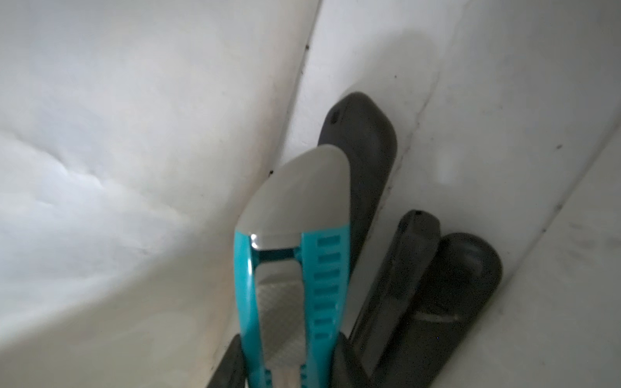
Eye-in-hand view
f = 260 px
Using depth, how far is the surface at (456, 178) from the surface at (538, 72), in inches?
approx. 1.8 in

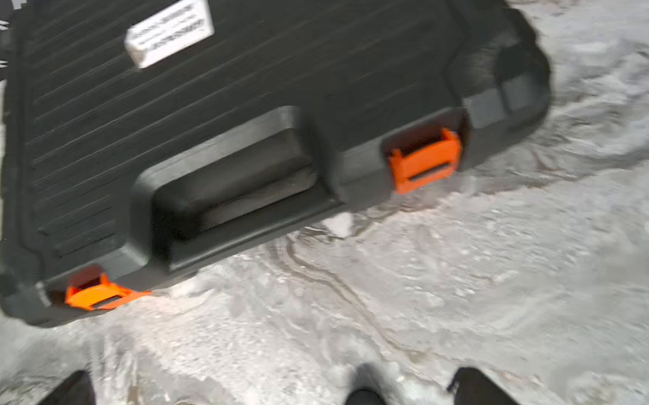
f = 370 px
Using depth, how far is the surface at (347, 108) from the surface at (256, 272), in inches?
approx. 5.2 in

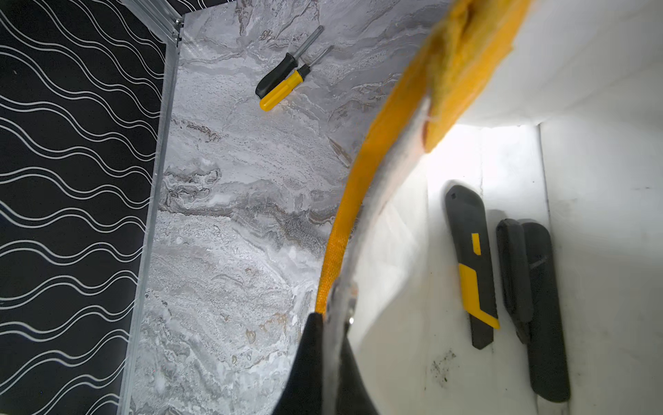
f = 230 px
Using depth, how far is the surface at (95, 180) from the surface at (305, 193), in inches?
approx. 12.5 in

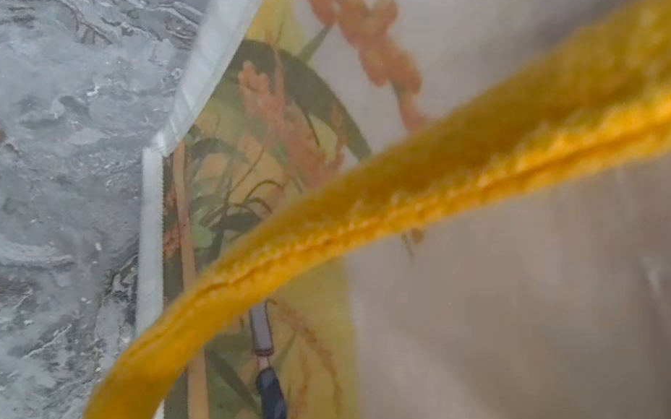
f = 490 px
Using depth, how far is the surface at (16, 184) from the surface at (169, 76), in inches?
approx. 4.0 in

